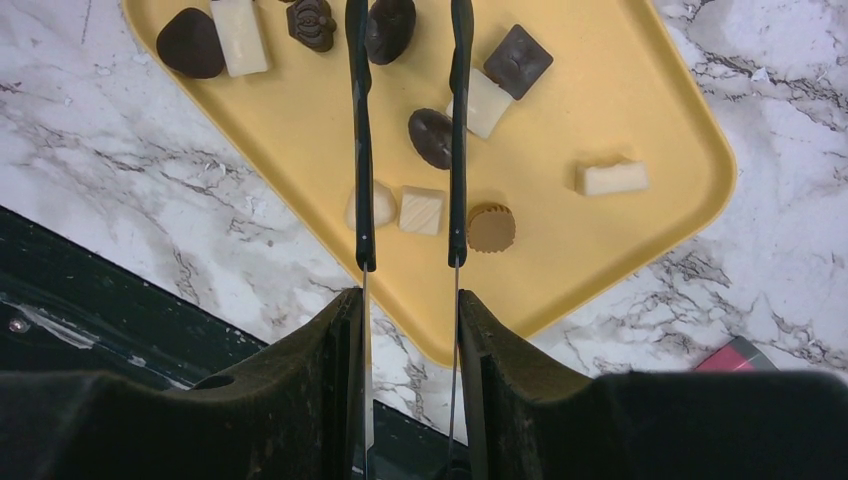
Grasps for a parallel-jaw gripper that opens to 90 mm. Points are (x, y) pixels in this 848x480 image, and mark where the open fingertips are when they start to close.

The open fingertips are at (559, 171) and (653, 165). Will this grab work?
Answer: Yes

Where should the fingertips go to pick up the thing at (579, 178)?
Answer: [[605, 141], [605, 205]]

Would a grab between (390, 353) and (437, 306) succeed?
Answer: Yes

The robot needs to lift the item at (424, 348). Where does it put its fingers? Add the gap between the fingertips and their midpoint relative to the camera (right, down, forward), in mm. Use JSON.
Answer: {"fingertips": [[397, 340], [427, 317]], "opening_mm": 28, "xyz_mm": [-10, 59, 296]}

